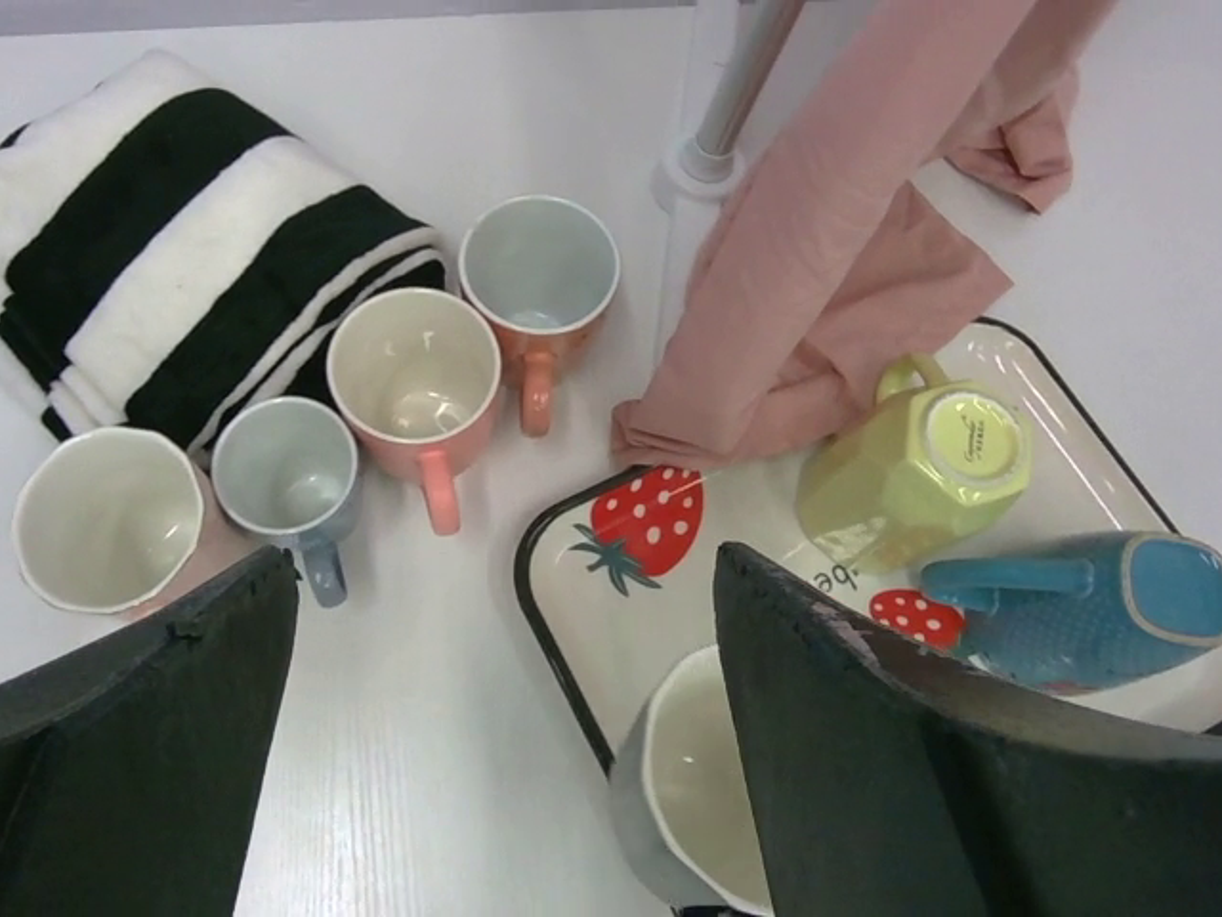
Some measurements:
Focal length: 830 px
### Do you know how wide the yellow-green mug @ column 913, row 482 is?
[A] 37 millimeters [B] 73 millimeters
B

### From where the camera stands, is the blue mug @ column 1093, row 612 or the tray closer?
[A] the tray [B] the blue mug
B

